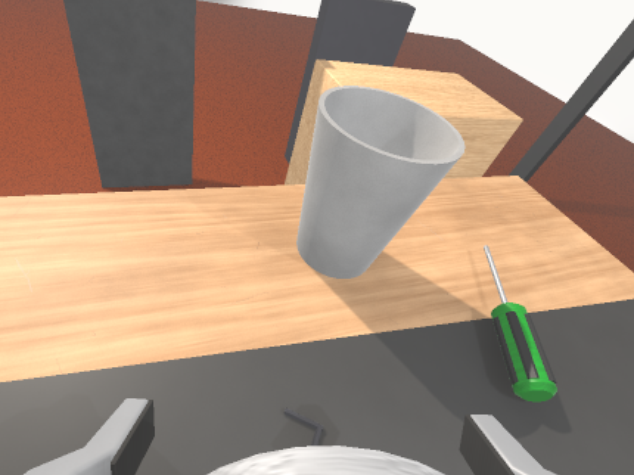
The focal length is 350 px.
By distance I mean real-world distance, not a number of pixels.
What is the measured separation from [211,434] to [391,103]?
204mm

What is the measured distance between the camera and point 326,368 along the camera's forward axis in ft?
0.617

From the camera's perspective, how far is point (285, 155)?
1937mm

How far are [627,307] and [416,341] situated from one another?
7.91 inches

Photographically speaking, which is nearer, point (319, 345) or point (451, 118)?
point (319, 345)

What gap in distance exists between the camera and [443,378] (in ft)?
0.672

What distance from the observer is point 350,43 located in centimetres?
156.3

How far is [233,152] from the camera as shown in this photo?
1.851m

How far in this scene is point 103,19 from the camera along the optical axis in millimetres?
1026

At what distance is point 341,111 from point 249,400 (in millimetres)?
168

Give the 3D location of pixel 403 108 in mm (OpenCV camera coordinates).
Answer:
(51, -77, 219)

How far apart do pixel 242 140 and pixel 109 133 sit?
2.604 feet

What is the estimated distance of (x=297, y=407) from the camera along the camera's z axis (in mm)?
169

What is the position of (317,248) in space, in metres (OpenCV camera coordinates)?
(0.000, 0.007, 0.221)

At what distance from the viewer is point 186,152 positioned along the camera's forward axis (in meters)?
1.450
